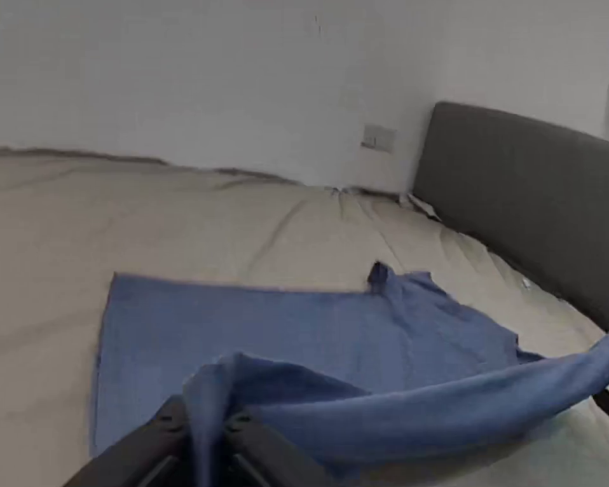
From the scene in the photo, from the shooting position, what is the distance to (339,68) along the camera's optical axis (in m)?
1.35

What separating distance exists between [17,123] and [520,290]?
5.631 feet

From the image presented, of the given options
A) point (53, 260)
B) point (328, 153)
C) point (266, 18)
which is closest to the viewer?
point (53, 260)

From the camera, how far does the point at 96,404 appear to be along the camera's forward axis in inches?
10.73

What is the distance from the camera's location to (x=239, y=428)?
3.41 inches

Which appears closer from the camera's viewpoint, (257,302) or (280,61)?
(257,302)

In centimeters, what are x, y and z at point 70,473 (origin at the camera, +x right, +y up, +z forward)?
(-16.8, -18.4, 20.0)

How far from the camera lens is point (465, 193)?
139.6 centimetres

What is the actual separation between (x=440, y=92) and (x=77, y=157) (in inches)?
62.23

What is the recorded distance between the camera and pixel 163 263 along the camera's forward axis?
1.814ft

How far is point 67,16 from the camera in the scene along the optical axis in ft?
2.90

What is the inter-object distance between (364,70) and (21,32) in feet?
4.34

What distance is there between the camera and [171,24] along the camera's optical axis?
3.437ft

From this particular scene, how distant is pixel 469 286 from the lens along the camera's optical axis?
0.85 m

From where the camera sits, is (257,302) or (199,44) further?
(199,44)

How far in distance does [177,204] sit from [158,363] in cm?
56.3

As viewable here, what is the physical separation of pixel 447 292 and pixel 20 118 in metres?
1.43

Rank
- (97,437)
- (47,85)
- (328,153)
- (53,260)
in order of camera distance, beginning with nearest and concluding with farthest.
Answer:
1. (97,437)
2. (53,260)
3. (47,85)
4. (328,153)

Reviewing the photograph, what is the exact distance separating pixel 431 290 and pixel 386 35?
1.16 m

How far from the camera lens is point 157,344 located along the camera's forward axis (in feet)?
1.23

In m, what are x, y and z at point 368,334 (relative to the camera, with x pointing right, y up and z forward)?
(0.098, -0.133, 0.528)

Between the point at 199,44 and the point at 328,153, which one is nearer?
the point at 199,44

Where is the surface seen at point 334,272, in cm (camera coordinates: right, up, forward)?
(6.0, -5.6, 71.4)
